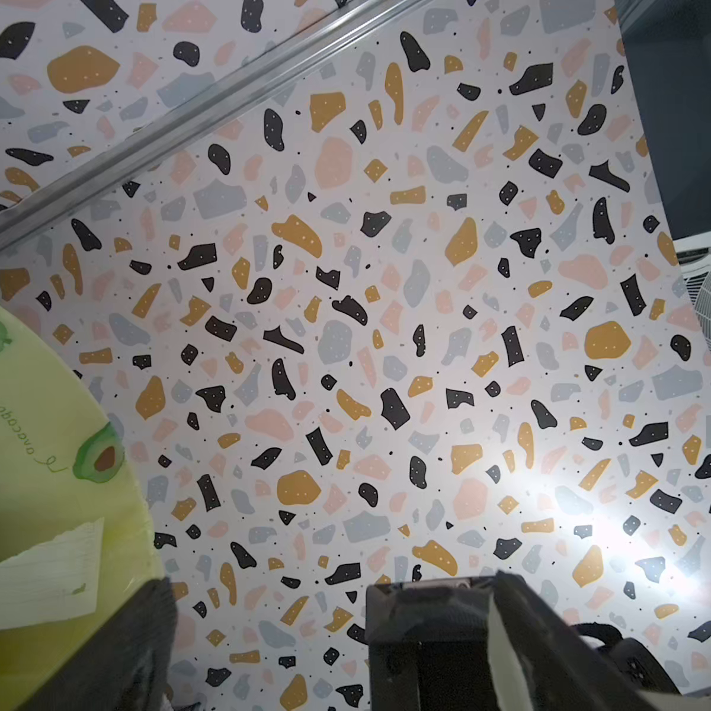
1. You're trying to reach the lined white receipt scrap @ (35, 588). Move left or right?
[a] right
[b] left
[b] left
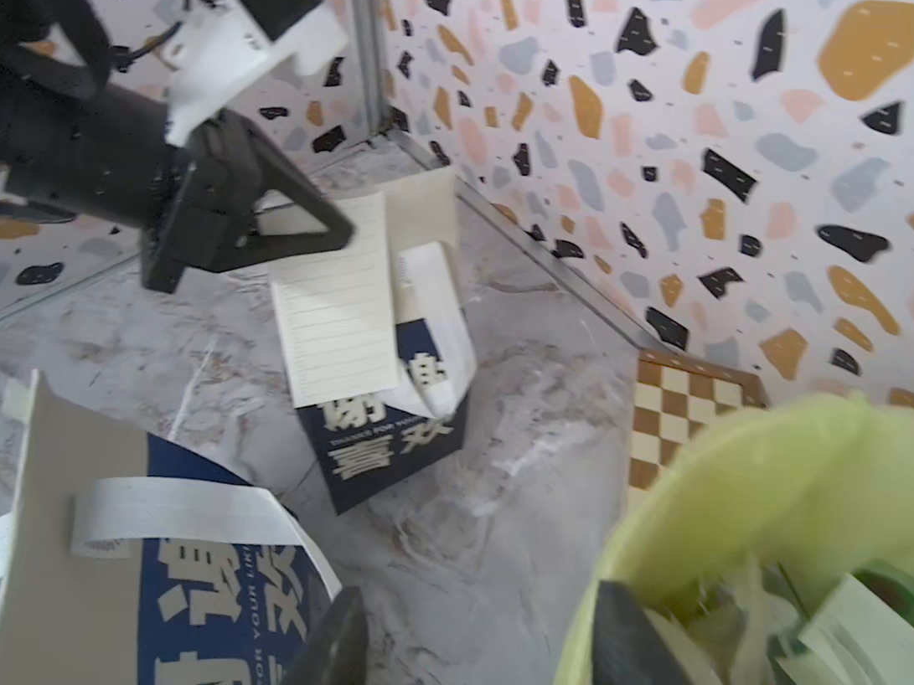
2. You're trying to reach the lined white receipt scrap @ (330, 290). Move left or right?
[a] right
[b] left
[b] left
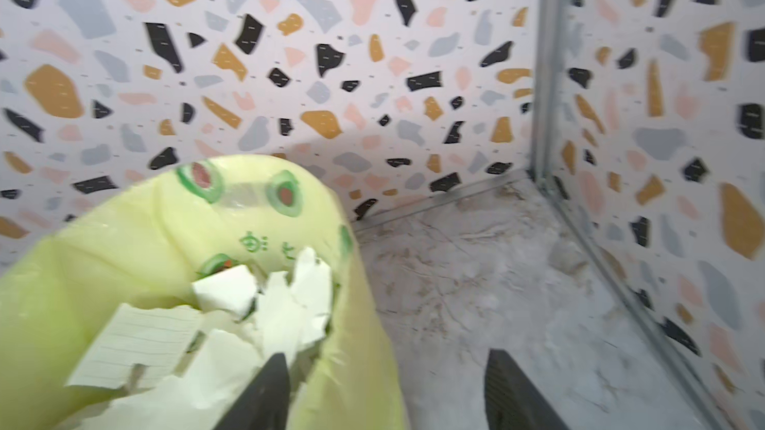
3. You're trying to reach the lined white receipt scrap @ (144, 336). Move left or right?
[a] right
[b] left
[b] left
